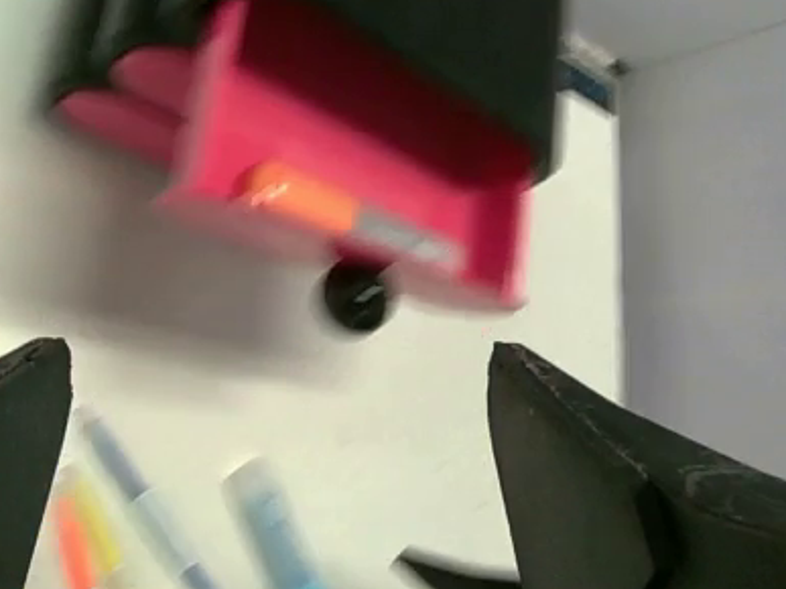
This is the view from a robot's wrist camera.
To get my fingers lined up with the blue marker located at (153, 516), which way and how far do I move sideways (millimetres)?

71 mm to the left.

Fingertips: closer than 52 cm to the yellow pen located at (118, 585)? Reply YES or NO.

YES.

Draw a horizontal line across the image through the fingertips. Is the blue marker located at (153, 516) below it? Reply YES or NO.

YES.

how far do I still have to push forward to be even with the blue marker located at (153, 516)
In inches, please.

Approximately 3.0 in.

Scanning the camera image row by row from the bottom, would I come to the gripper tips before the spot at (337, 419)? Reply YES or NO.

NO.

